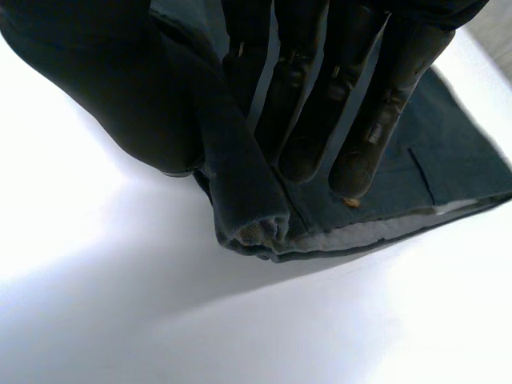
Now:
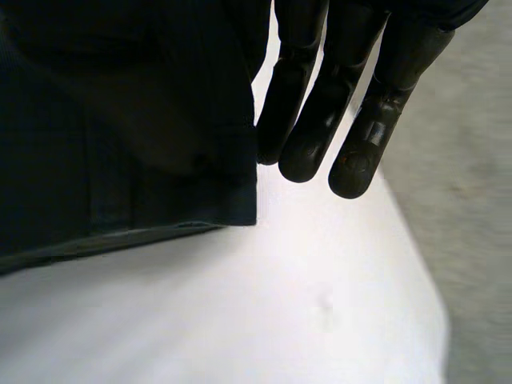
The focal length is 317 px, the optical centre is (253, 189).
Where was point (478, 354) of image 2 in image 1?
out of view
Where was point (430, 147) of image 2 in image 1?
out of view
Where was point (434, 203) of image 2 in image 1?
out of view
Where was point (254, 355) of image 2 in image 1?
out of view
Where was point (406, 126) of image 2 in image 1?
out of view
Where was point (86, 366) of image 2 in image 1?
out of view
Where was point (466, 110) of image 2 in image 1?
out of view
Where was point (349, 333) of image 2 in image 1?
out of view
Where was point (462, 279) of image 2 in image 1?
out of view
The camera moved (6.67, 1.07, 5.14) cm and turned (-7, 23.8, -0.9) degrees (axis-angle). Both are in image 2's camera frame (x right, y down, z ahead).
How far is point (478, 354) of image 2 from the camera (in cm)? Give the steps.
Match in image 1: out of view, so can't triangulate
Depth by eye ≈ 60.6 cm
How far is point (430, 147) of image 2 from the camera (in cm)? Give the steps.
Match in image 1: out of view, so can't triangulate
Depth by eye ≈ 57.7 cm
